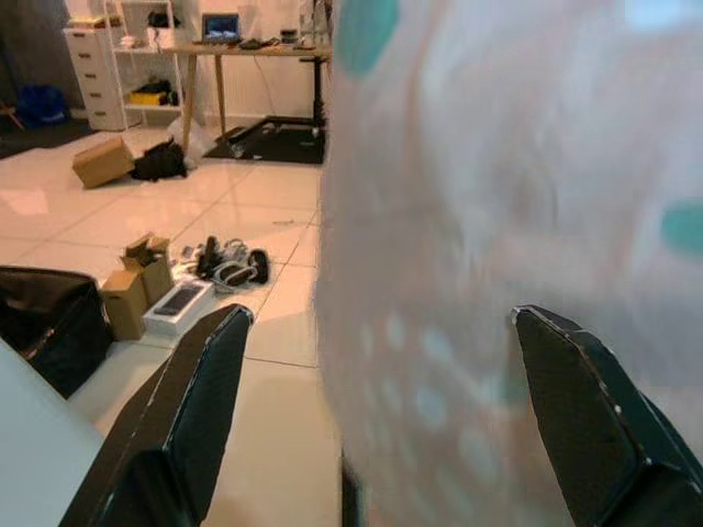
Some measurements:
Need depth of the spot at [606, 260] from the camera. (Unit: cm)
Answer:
Approx. 10.1 centimetres.
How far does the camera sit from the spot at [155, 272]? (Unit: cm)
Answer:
Approx. 112.9 centimetres.
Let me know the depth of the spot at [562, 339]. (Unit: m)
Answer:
Approx. 0.089 metres.
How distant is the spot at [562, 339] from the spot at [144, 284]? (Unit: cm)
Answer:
Approx. 116.3 centimetres.
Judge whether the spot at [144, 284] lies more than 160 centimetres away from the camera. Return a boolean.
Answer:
False
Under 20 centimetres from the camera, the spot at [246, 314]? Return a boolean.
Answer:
True
